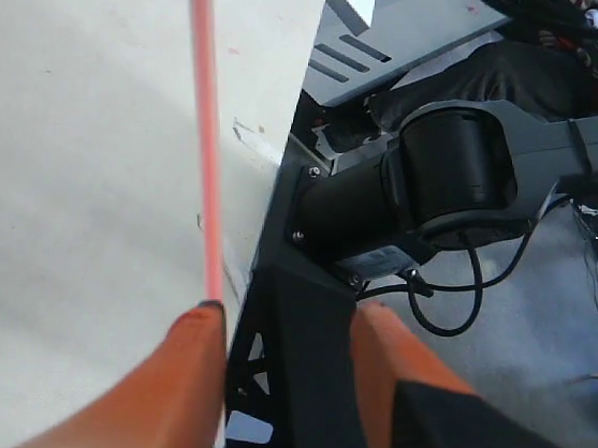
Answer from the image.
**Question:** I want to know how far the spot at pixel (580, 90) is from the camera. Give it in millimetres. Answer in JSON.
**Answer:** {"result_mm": 1504}

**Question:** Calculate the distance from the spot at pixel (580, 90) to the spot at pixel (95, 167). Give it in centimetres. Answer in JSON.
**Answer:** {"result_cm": 152.5}

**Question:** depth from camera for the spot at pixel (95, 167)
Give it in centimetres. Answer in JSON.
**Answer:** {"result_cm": 34.2}

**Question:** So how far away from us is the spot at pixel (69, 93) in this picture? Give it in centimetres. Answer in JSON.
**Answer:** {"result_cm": 34.6}

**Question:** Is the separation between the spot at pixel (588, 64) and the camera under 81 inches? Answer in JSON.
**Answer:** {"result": true}

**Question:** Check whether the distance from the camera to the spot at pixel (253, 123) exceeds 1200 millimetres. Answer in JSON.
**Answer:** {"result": false}

